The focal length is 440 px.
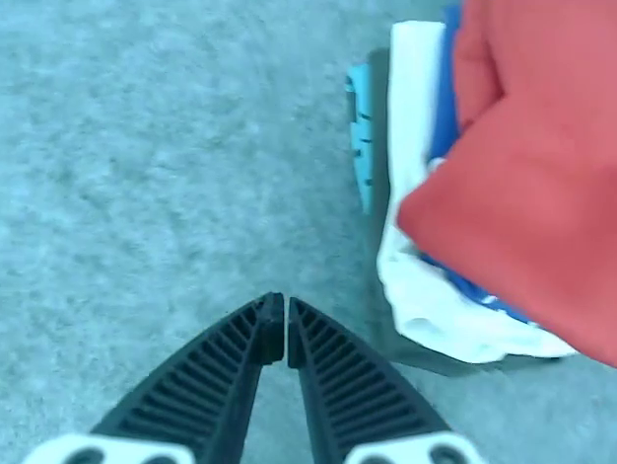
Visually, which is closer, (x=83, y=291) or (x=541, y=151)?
(x=541, y=151)

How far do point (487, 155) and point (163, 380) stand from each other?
0.146m

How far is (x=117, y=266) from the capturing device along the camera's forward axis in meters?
0.252

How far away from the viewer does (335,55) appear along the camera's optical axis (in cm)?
26.9

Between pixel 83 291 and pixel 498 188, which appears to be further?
pixel 83 291

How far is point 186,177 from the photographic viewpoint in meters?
0.258

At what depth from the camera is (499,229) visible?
175 millimetres

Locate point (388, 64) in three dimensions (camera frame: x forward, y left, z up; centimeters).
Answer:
(24.1, -4.4, 9.1)

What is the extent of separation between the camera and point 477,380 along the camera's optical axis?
0.844ft

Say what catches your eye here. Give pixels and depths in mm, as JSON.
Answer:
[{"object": "white shirt", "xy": [426, 293], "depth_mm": 201}, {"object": "pale teal shirt", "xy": [361, 136], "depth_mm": 256}, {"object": "red shirt", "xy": [543, 165], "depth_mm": 172}]

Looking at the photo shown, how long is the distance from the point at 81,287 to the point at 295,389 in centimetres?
13.2

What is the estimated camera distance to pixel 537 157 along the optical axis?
0.173 meters

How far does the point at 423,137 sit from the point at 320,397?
0.171 metres

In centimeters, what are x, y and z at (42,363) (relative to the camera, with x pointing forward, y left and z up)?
(24.5, 14.5, -7.2)

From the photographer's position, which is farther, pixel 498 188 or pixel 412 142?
pixel 412 142

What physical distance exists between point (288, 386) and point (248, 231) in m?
0.091

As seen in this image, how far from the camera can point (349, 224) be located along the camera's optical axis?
26.1cm

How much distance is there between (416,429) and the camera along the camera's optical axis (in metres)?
0.082
